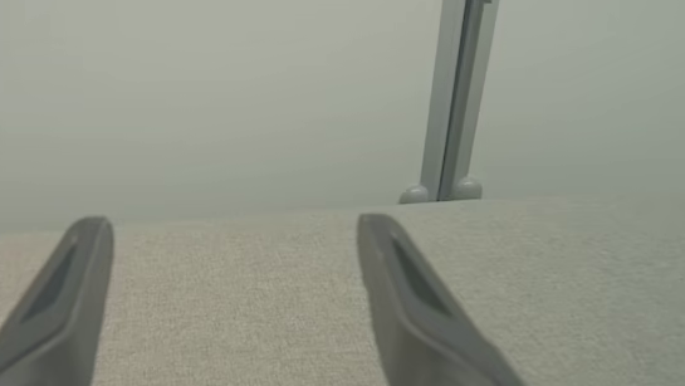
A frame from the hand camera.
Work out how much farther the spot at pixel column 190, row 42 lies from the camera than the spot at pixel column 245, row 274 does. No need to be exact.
~11 inches
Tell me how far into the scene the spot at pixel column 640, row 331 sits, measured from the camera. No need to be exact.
~15 inches
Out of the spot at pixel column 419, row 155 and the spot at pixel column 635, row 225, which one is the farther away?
the spot at pixel column 419, row 155
